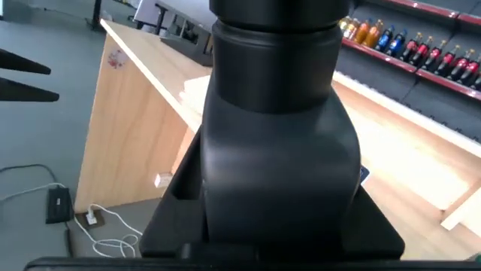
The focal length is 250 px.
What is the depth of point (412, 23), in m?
1.852
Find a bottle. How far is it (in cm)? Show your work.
Position in the image: (437, 51)
Opposite edges: (425, 69), (444, 40)
Size in pixels = √((444 - 425)² + (69 - 40)²) = 35 px
Actual size ≈ 24.1 cm
Distance = focal length × actual size / size in pixels = 250 × 24.1 / 35 = 172.1 cm
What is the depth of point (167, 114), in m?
1.262
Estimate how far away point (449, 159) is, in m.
0.601
